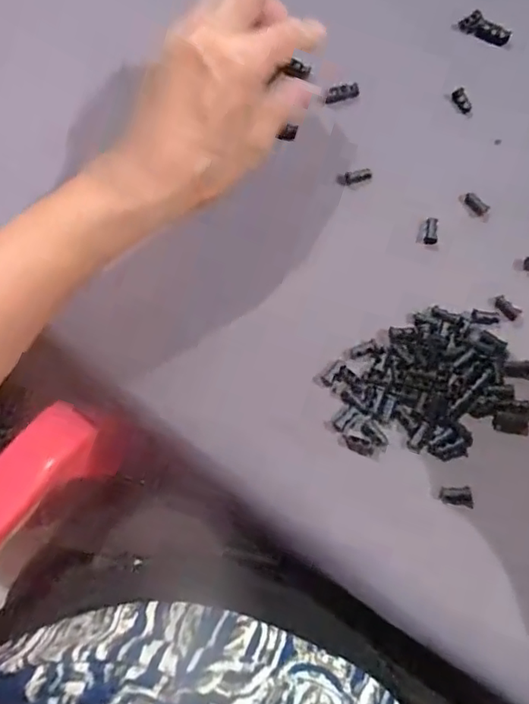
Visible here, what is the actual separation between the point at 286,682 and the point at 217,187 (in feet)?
0.830

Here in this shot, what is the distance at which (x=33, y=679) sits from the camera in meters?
0.303

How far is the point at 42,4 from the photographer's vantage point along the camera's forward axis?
47.4 cm

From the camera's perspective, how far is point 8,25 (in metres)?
0.459

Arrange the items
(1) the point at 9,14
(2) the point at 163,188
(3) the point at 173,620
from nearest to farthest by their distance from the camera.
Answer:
(2) the point at 163,188
(3) the point at 173,620
(1) the point at 9,14

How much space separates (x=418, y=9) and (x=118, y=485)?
0.397 m

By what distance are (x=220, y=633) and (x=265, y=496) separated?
0.079m

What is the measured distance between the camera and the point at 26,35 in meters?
0.473

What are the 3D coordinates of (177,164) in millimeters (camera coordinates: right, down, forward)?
(-43, -93, 281)

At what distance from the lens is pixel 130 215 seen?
0.929 feet

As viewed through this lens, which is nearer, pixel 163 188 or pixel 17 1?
pixel 163 188

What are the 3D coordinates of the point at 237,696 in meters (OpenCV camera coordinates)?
(-0.013, 0.166, 0.287)

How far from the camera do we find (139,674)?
29.8cm

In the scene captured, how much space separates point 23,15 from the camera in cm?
46.6

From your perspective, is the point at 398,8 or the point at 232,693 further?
the point at 398,8

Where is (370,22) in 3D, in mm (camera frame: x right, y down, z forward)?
(77, -239, 399)

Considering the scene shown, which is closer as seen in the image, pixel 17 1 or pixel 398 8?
pixel 398 8

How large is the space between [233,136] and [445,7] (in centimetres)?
22.8

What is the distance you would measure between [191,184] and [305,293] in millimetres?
107

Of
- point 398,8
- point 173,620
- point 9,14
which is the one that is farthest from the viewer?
point 9,14

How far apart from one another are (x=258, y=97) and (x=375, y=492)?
23.8 cm

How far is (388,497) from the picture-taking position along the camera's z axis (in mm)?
350

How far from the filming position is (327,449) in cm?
36.2
